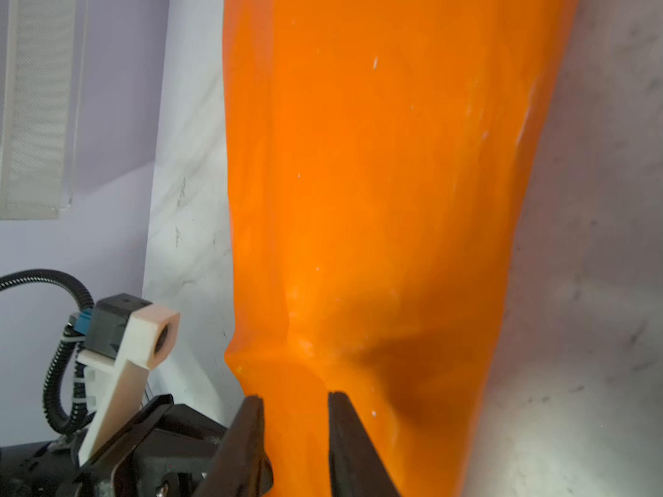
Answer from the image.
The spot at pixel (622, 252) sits 0.10 m from the camera.
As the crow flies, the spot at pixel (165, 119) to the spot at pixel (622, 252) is 0.55 m.
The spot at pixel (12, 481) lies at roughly 0.18 m from the camera.
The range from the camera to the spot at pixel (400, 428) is 0.12 m.
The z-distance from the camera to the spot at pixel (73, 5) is 0.35 m.
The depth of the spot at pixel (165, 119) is 0.47 m.
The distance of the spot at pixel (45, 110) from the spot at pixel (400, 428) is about 0.50 m.
